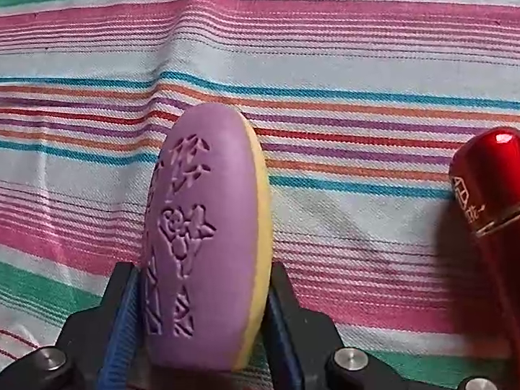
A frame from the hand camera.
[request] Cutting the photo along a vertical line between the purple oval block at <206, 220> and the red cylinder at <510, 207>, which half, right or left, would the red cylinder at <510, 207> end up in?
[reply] right
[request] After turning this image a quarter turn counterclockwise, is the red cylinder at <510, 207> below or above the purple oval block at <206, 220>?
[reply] above
